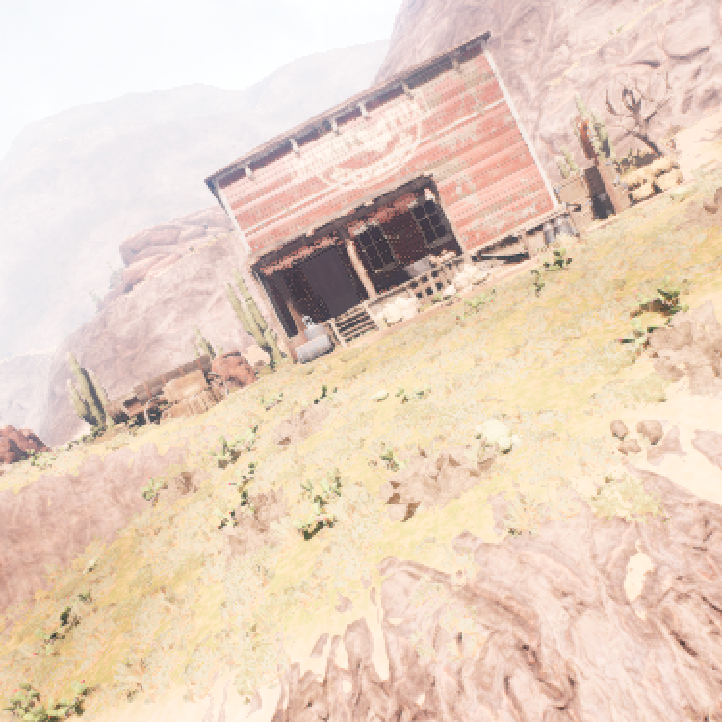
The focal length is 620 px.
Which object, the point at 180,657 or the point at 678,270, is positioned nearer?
the point at 180,657

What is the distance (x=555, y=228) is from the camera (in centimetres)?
2135

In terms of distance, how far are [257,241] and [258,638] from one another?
1591cm

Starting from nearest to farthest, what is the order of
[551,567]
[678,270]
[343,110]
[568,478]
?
[551,567] → [568,478] → [678,270] → [343,110]

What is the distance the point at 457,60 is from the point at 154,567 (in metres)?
18.7

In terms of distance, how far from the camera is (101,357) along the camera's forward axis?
56.1m

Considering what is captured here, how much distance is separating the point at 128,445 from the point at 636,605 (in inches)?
512

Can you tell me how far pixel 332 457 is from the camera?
36.0 feet

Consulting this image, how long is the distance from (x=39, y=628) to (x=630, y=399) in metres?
9.87

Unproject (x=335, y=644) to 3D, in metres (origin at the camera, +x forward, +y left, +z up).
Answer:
(6.71, 0.31, -3.14)

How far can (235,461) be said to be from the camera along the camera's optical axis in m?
13.2

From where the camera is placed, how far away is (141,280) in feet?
197

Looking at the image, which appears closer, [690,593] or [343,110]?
[690,593]

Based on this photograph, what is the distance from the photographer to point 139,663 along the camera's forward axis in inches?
317

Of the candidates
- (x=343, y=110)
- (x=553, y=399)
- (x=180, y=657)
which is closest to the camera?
(x=180, y=657)

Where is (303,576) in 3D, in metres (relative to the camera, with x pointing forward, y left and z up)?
(7.90, 0.79, -2.83)

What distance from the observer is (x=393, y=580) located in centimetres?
703

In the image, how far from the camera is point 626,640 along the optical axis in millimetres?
5667

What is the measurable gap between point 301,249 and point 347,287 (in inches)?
324

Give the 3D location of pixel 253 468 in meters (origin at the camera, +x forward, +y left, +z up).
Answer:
(11.78, 2.16, -2.12)

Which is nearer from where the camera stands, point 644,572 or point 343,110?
point 644,572

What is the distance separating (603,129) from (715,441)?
27200 mm

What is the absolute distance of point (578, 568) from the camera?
20.5 feet
